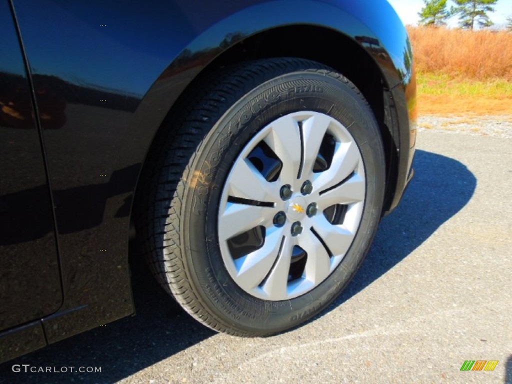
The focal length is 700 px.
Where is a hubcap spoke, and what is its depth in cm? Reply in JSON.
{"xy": [286, 147], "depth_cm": 151.8}
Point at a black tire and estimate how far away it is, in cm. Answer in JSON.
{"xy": [208, 170], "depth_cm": 141.6}
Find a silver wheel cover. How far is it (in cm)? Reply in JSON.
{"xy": [270, 201], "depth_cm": 152.4}
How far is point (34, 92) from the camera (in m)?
1.217
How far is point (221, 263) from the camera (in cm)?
148.8
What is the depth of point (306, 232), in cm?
160.9
